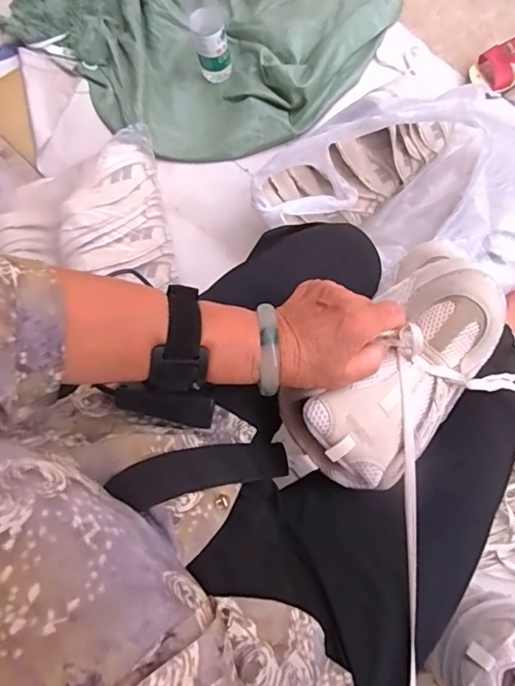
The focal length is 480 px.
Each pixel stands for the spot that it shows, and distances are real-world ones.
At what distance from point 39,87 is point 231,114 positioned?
1.388 ft

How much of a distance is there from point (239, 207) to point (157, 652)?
2.646 ft

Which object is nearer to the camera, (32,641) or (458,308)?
(32,641)

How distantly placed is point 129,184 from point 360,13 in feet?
2.01

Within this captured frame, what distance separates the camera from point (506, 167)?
569 millimetres

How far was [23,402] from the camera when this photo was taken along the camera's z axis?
29.7 centimetres

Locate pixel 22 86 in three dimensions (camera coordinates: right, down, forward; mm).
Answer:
(-493, -544, 1010)

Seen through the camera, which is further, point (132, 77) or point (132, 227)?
point (132, 77)

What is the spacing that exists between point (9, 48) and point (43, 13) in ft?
0.35

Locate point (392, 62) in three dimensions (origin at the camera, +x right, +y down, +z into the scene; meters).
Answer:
(0.281, -0.586, 0.940)

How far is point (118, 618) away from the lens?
0.20 meters

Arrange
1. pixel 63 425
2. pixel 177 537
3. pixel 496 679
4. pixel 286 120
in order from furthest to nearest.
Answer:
1. pixel 286 120
2. pixel 496 679
3. pixel 63 425
4. pixel 177 537

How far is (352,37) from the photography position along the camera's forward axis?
92.4 centimetres

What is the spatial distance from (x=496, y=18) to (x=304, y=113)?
0.53 meters

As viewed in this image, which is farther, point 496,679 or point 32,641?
point 496,679

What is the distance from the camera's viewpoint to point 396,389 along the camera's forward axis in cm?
36.5

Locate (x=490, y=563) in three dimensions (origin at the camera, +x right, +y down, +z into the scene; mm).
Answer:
(351, 329, 720)

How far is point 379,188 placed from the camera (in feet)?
2.62

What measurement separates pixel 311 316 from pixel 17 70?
102.5 cm

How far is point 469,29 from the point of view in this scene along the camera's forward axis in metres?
0.98

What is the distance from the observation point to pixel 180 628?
0.680 ft

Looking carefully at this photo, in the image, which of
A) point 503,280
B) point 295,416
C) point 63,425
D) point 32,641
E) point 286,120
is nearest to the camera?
point 32,641

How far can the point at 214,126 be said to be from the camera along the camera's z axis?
0.91m
